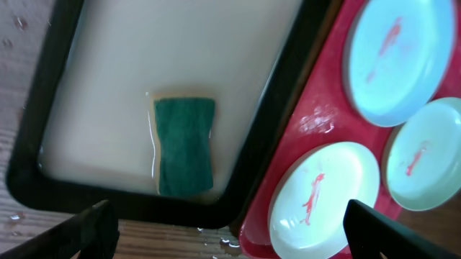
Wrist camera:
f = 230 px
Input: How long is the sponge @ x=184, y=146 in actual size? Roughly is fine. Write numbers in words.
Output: Four inches
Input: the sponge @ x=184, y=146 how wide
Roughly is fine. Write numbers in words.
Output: Two inches
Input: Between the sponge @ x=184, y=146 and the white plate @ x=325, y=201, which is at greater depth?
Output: The white plate
